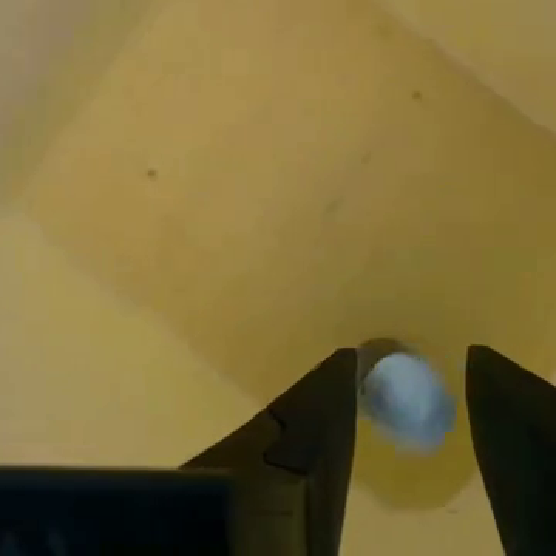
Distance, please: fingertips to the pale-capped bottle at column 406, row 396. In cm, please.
1.2 centimeters
